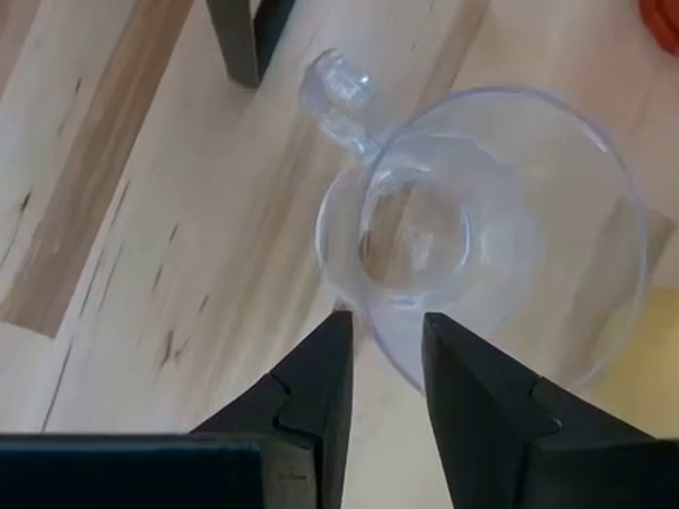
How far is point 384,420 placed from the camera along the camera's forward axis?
7.86 inches

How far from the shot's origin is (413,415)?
0.662 ft

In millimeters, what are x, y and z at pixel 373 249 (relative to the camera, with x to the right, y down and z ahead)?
(13, -2, 194)

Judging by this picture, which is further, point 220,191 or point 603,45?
point 603,45

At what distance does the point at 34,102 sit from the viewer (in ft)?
0.56

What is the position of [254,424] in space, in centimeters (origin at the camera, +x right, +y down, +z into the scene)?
(-1.0, 2.1, 6.1)

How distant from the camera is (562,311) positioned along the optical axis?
21.0 cm

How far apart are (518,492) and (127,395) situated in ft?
0.52

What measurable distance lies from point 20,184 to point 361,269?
4.82 inches

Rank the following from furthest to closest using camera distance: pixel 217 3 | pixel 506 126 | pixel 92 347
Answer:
pixel 506 126 > pixel 92 347 > pixel 217 3

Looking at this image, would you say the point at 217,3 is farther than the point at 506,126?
No

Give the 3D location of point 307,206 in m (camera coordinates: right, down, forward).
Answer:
(-0.012, -0.018, 0.188)

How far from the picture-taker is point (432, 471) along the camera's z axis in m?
0.20

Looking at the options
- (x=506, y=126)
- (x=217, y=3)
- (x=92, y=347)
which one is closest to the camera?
(x=217, y=3)

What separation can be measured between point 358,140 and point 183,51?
7.0 centimetres

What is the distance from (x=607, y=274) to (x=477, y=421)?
0.17 metres

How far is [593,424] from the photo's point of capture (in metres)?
0.06

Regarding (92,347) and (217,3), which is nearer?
(217,3)

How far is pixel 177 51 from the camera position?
0.18 metres

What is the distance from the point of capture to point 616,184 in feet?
0.69

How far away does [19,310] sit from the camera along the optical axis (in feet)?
0.57

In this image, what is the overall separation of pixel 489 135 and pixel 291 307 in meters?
0.10

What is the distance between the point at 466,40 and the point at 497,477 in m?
0.17
